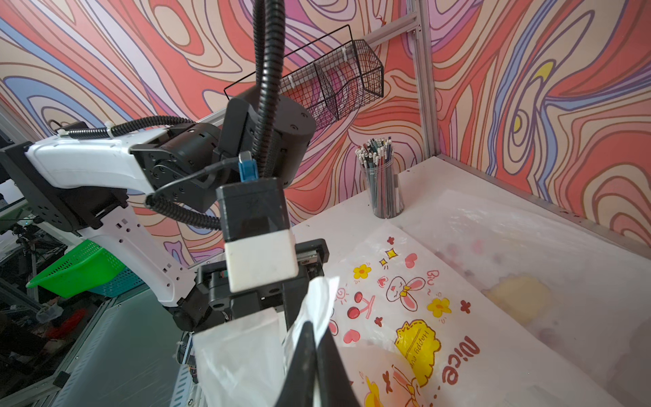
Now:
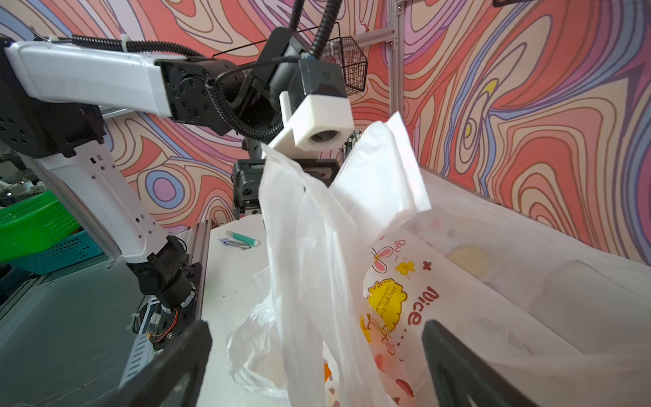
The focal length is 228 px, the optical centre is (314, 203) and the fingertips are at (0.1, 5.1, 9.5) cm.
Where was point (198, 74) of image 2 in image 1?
[166, 159]
